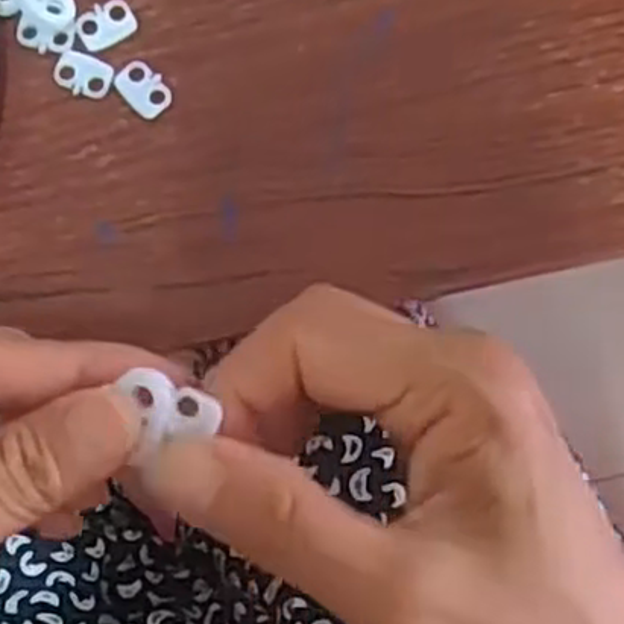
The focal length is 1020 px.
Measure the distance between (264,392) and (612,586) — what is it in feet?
0.291

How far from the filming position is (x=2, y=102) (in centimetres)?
32.1

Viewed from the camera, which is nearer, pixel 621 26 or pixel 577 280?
pixel 621 26

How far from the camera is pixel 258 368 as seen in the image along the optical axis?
0.751 ft

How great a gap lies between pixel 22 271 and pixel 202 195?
0.205 ft

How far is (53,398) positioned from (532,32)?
205 millimetres

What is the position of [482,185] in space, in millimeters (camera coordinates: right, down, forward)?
(54, -40, 329)

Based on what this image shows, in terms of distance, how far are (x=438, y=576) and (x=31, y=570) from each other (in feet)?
0.823

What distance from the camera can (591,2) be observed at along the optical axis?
1.118ft

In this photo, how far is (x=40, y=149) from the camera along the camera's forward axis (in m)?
0.320

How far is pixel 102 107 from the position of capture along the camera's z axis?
32.4 centimetres

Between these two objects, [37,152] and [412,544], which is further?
[37,152]

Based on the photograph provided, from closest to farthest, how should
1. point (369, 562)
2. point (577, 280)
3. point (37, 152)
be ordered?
point (369, 562) → point (37, 152) → point (577, 280)

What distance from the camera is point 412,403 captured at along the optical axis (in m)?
0.224

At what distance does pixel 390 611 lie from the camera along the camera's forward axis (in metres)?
0.212

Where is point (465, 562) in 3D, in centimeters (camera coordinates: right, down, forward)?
(3.1, 5.2, 21.5)

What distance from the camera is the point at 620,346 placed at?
0.863 metres

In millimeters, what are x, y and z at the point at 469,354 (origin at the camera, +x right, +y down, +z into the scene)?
(34, 9, 225)

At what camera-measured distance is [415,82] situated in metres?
0.332

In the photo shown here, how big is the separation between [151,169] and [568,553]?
0.174 m

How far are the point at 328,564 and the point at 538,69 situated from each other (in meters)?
0.193

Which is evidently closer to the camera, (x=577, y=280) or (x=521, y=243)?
(x=521, y=243)

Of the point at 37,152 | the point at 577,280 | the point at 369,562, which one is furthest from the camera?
the point at 577,280
